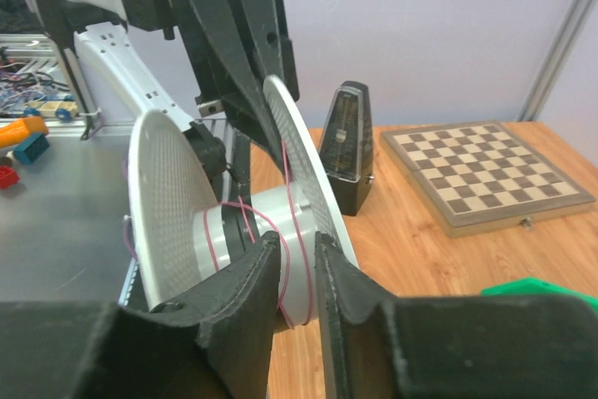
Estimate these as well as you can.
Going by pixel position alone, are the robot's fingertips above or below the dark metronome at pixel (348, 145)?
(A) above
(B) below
(B) below
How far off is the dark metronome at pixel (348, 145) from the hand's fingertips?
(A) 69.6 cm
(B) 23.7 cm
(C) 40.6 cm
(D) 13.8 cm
(C) 40.6 cm
